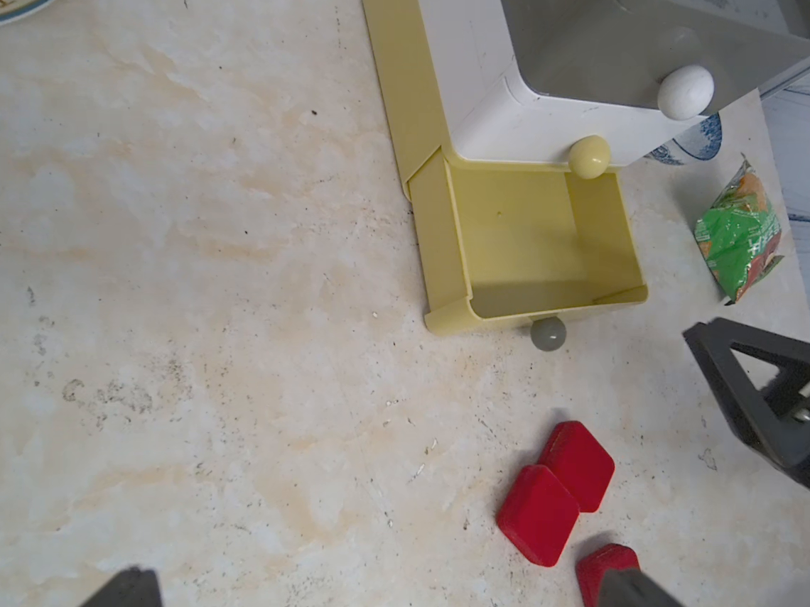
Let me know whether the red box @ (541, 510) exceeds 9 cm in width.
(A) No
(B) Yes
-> A
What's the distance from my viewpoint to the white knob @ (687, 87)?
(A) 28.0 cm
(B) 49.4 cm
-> A
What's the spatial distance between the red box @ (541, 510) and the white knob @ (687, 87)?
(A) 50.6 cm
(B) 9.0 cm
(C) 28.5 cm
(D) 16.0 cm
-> C
